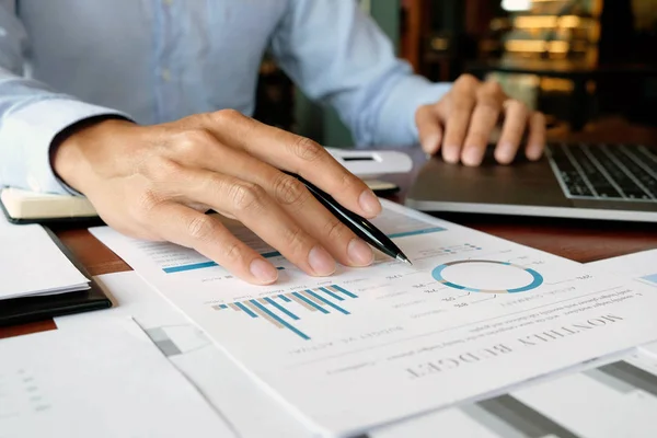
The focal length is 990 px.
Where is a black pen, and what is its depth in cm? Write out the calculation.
Position in the image: (355, 222)
Edge pixels: (284, 171), (411, 264)
Size in the image = sqrt((411 - 284)**2 + (264 - 171)**2) = 157 px
True size ~ 8.0 cm
Distance = focal length * true size / size in the image = 990 * 8.0 / 157 = 50.4 cm
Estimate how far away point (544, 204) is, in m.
0.579
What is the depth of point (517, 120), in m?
0.740
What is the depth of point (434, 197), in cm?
59.7
